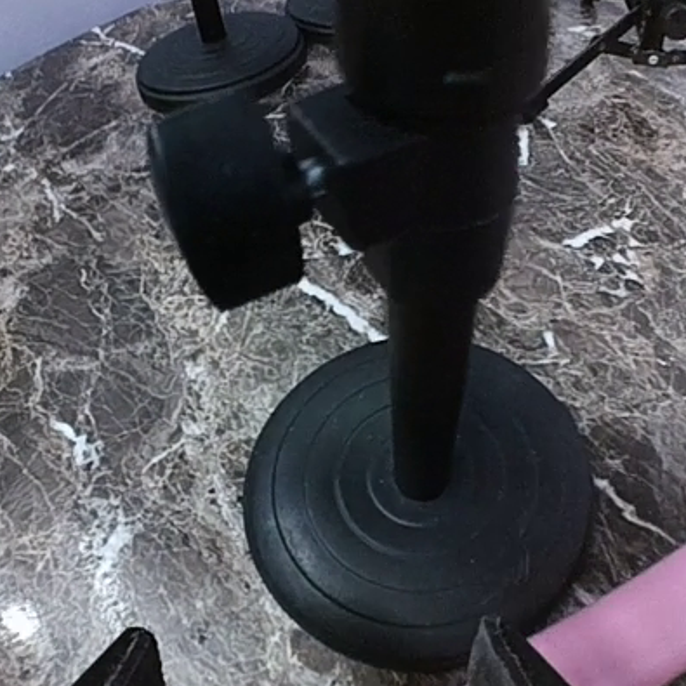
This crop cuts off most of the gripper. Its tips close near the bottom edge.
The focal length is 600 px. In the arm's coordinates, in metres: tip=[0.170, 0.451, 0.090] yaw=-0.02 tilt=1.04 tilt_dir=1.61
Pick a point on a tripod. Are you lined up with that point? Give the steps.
Tripod: pixel (662, 6)
Going straight down, the gripper lands at: (347, 679)
Gap right in the picture ~ 0.192 m
Gap up in the picture ~ 0.294 m
Picture right, in the arm's axes = (cos(yaw), sin(yaw)) = (cos(-0.02), sin(-0.02)) = (1.000, -0.020)
Picture up, in the arm's axes = (-sin(yaw), cos(yaw)) = (0.020, 1.000)
Move = gap right * picture right + gap up * picture up = 0.192 * (1.000, -0.020) + 0.294 * (0.020, 1.000) = (0.198, 0.290) m
Target = tip + move = (0.170, 0.451) + (0.198, 0.290) = (0.368, 0.741) m
Distance to move = sqrt(0.198**2 + 0.290**2) = 0.351 m
Lined up (within 0.02 m)? 0.351 >= 0.02, so no
